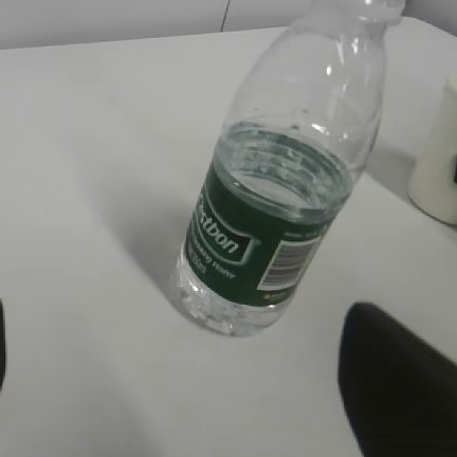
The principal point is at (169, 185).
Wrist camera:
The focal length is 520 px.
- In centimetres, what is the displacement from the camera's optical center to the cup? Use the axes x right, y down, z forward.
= 17.7, -1.6, 34.3
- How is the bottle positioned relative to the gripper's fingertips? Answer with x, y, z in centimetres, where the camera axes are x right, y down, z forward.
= 4.1, -2.9, 8.0
